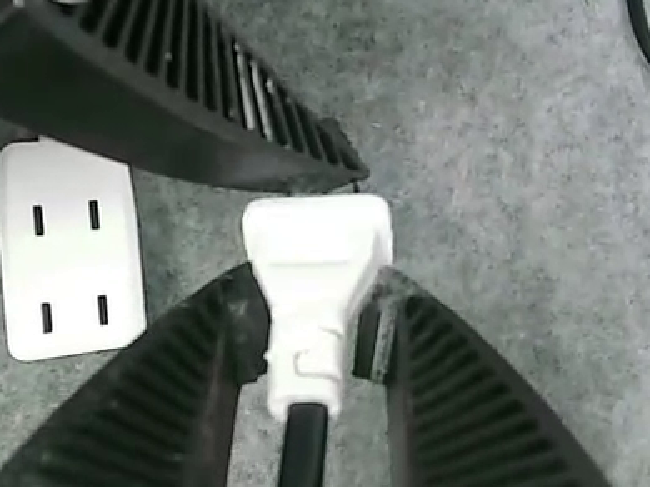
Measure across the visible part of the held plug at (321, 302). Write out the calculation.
Physical size: about 3.4 cm
Endpoints: (315, 195), (328, 407)
Size in pixels = sqrt((328 - 315)^2 + (407 - 195)^2) = 212 px
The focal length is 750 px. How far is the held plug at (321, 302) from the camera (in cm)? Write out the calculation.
Distance = focal length * physical size / size in pixels = 750 * 3.4 / 212 = 12.0 cm
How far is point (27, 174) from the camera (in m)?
0.18
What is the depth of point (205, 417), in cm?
9.8
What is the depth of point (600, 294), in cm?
23.9
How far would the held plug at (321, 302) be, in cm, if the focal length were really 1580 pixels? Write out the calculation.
Distance = focal length * physical size / size in pixels = 1580 * 3.4 / 212 = 25.3 cm
